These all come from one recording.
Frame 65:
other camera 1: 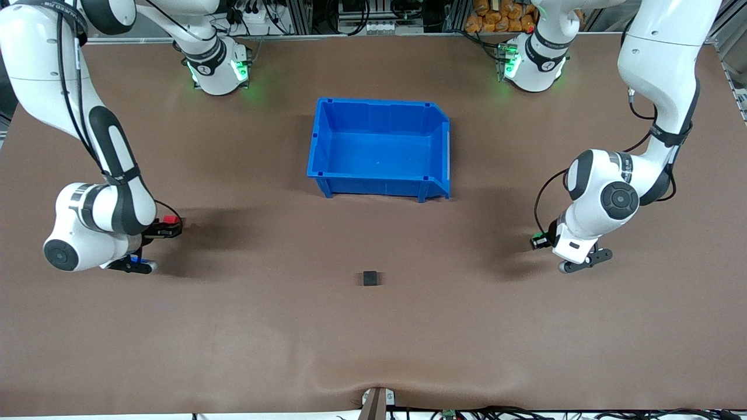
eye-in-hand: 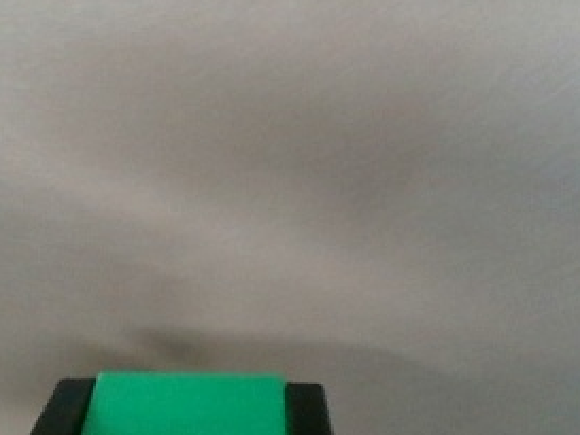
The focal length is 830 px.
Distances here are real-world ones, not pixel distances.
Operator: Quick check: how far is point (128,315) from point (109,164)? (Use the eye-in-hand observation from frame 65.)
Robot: 33 mm
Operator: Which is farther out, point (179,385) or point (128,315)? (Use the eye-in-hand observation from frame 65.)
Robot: Point (128,315)
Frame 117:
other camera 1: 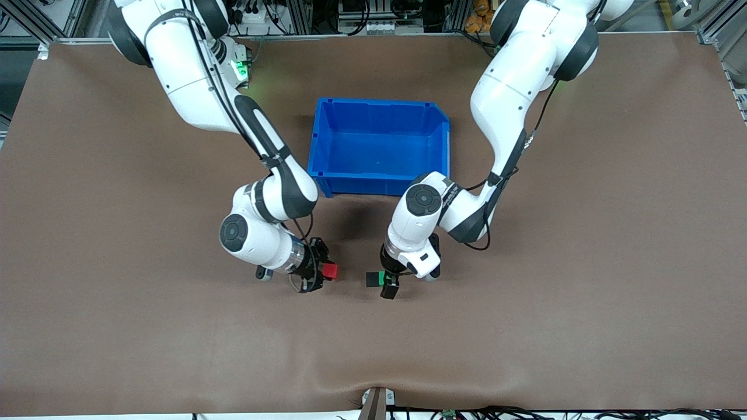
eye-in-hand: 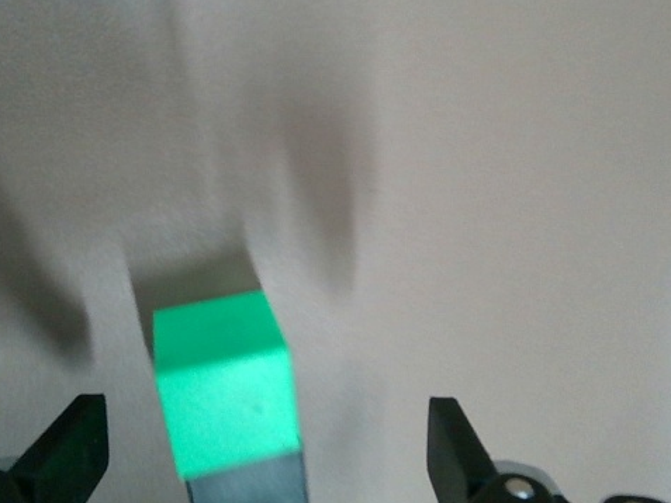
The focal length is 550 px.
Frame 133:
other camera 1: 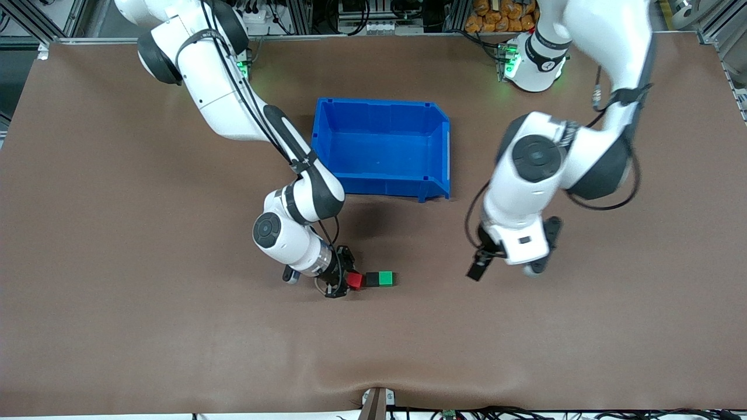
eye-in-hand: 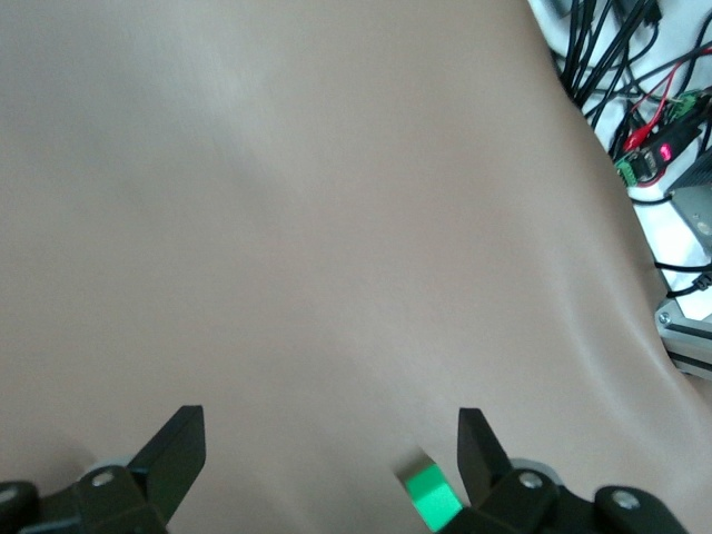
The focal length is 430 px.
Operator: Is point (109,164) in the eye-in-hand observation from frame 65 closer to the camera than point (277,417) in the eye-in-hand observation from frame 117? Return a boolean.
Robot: False
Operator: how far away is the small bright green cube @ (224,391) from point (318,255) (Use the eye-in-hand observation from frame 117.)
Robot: 58 mm
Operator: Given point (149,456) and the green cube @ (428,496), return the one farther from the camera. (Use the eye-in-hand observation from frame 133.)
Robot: The green cube @ (428,496)
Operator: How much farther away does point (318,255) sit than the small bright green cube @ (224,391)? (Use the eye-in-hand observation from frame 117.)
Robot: 42 mm
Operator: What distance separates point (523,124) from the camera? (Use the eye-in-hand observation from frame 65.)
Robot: 172 mm
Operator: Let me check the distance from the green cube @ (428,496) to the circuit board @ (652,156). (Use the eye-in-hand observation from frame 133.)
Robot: 401 mm
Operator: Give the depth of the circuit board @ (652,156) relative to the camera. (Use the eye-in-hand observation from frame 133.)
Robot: 433 mm
